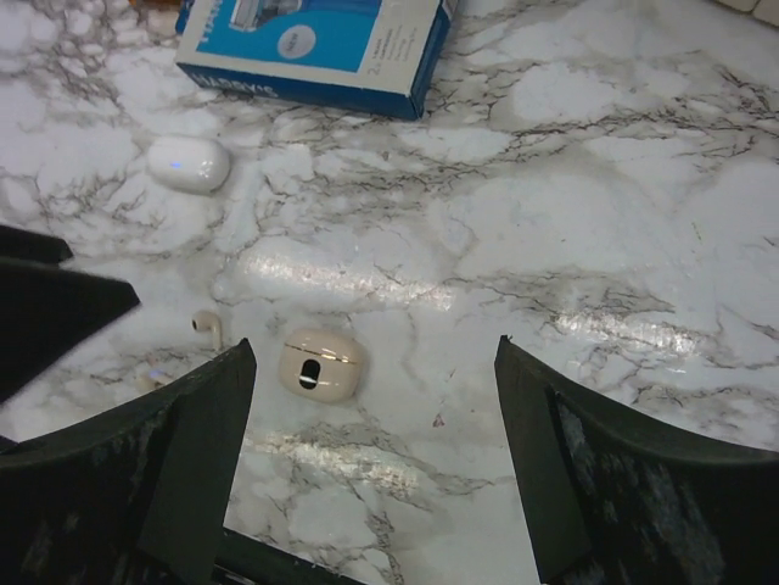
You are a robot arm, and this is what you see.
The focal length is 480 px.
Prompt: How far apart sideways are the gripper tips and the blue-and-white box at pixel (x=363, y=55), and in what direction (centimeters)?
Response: Left 1.2cm.

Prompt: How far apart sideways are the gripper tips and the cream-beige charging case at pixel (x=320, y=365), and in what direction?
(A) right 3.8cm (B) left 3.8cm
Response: (B)

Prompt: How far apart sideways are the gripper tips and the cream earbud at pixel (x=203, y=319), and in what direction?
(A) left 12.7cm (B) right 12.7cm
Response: (A)

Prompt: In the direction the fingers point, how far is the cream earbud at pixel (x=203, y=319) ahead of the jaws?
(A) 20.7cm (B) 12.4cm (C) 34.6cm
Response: (B)

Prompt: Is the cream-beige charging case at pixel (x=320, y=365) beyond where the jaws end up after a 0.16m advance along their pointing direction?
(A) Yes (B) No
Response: (B)

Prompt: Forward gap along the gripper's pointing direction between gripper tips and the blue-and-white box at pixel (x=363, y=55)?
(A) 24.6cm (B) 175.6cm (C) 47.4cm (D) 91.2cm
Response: (A)

